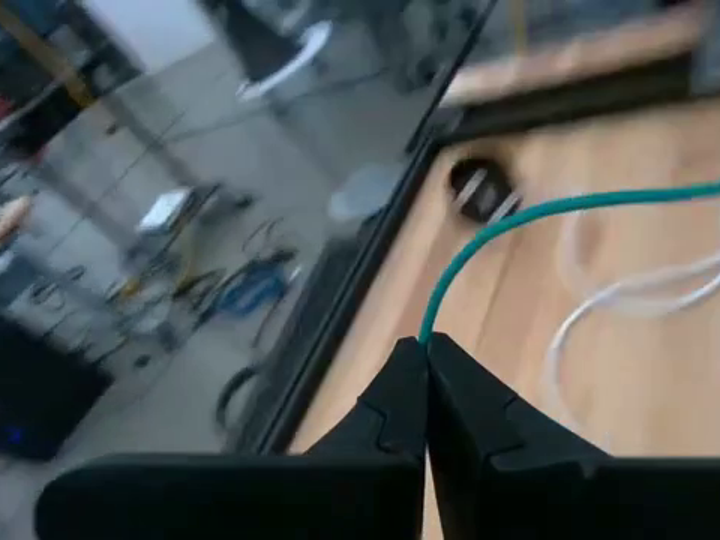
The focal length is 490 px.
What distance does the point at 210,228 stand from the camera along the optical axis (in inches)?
107.97

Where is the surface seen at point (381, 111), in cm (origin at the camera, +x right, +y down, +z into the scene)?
(11.8, -83.2, 256.3)

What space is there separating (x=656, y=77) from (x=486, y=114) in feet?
0.594

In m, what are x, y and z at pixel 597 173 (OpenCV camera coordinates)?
(0.220, -0.090, 0.439)

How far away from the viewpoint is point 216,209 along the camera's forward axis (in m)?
2.833

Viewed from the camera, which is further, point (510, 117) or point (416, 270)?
point (510, 117)

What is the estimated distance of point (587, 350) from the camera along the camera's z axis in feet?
1.097

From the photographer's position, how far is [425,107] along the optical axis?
2352 mm

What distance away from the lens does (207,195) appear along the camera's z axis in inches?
108.58

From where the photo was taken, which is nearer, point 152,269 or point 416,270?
point 416,270

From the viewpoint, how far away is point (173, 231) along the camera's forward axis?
267.5 cm

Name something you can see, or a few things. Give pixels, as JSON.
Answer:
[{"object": "teal cord", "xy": [428, 333]}]

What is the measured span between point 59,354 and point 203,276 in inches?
26.74

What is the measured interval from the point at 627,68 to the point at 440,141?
214mm

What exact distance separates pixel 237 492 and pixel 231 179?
3.140 m

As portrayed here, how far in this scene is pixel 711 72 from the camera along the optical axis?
411 mm

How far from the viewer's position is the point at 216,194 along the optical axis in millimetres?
2787

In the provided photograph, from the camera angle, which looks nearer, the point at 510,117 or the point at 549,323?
the point at 549,323
